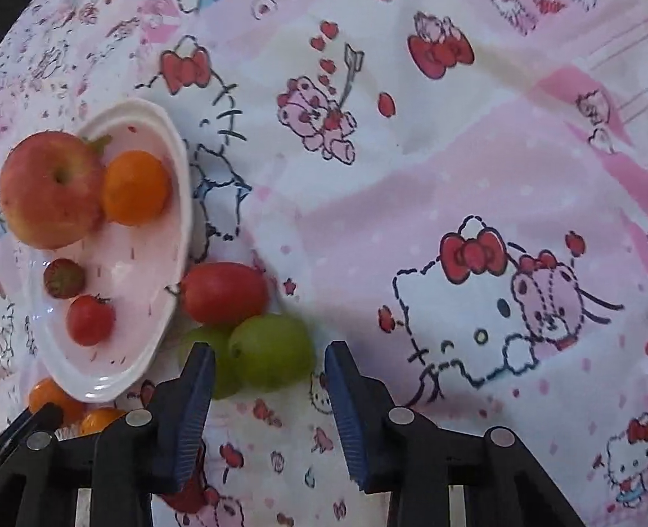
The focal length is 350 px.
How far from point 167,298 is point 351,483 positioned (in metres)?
0.112

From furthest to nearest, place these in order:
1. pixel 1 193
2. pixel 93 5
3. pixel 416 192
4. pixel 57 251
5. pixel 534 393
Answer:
1. pixel 93 5
2. pixel 57 251
3. pixel 1 193
4. pixel 416 192
5. pixel 534 393

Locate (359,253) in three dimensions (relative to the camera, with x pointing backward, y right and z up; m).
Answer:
(-0.128, 0.013, 0.004)

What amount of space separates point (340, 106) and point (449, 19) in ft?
0.206

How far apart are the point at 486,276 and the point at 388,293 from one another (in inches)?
1.37

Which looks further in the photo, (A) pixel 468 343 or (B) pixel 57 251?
(B) pixel 57 251

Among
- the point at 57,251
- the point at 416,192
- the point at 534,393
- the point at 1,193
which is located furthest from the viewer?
the point at 57,251

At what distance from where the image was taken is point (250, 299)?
0.442 ft

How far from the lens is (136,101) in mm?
172

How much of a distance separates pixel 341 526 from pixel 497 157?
151mm

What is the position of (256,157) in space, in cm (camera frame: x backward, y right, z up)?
(-15.5, -3.1, 5.0)

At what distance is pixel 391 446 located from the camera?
0.072 meters

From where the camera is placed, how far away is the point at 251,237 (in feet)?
0.488

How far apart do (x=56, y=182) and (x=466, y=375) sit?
0.766ft

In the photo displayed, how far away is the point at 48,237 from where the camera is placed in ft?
0.546

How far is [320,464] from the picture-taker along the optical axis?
12.7 cm

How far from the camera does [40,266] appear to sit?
0.703ft

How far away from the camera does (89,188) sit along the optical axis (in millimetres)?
184

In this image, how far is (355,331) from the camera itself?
12.3 centimetres

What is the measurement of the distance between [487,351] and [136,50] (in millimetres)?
278

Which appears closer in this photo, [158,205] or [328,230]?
[328,230]

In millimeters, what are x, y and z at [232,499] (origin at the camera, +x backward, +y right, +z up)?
(-138, -41, -117)

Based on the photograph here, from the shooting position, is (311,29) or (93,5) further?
(93,5)
